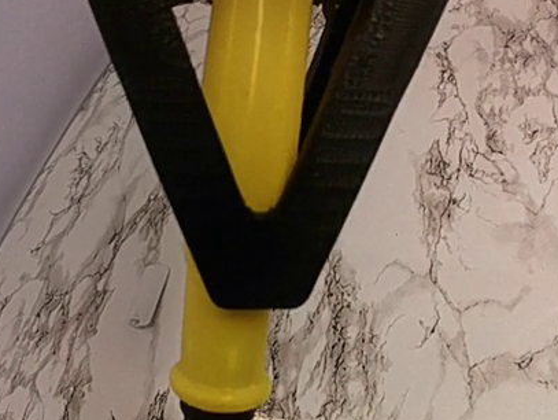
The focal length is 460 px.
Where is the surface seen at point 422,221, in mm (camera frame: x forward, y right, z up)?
(351, 113, -9)

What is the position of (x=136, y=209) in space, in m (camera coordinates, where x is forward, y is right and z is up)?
(0.464, -0.147, 0.001)

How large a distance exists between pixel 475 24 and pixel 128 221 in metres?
0.434

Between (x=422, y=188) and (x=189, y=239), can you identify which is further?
(x=422, y=188)

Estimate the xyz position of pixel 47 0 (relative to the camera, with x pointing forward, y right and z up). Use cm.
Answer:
(57.2, -33.5, 30.8)

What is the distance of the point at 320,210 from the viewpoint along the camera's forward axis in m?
0.066

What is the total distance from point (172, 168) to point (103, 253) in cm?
41.8

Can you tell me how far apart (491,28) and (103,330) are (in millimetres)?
504

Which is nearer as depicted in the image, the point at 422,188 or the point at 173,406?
the point at 173,406

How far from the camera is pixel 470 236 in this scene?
1.084 ft

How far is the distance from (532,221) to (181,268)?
295mm

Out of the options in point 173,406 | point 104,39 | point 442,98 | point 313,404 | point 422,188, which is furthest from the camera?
point 442,98

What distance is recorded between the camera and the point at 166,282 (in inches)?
15.63

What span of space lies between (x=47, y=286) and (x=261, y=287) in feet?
1.490

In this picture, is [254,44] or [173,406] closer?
[254,44]

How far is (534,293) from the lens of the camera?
11.39 inches

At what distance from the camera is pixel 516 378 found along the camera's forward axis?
26.3 centimetres

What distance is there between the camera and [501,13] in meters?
0.458

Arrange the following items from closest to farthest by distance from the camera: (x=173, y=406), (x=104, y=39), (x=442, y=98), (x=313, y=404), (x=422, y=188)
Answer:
(x=104, y=39), (x=313, y=404), (x=173, y=406), (x=422, y=188), (x=442, y=98)

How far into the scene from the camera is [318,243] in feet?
0.221

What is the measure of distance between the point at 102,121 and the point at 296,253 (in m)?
0.583

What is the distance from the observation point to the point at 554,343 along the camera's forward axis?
265 millimetres

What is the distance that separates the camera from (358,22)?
6.1 cm
